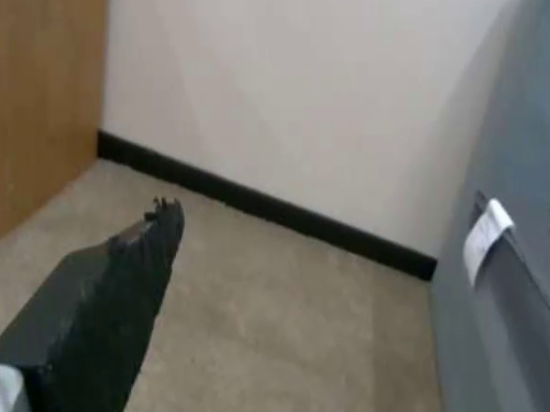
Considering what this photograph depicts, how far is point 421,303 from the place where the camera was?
1.013 metres

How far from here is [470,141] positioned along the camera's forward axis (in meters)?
0.969

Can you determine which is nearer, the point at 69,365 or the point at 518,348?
the point at 69,365

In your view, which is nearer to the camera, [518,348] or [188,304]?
[518,348]

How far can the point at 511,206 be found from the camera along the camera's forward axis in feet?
2.267

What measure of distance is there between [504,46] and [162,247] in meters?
0.965

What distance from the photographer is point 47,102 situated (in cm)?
90.3

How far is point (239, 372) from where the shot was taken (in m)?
0.745

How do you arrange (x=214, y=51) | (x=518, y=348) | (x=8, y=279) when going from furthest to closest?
(x=214, y=51), (x=8, y=279), (x=518, y=348)

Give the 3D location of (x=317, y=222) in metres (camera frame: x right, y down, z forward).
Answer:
(0.105, 0.030, 1.089)

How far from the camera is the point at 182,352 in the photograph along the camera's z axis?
29.47 inches

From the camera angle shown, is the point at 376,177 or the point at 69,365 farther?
the point at 376,177

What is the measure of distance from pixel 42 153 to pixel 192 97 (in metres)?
0.306

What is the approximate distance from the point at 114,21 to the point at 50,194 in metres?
0.305

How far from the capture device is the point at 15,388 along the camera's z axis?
0.070m

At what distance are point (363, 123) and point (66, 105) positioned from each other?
0.604m

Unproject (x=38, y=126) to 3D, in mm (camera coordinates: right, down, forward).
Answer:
(-422, -108, 891)

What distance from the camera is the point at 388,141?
1.003 m

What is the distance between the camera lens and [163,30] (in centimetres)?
102.3

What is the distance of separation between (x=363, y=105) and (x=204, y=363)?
20.82 inches

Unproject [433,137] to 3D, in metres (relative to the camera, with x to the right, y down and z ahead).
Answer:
(0.354, -0.114, 0.982)

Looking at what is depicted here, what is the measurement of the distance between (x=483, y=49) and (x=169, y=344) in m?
0.741

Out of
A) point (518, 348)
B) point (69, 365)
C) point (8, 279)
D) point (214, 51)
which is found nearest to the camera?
point (69, 365)
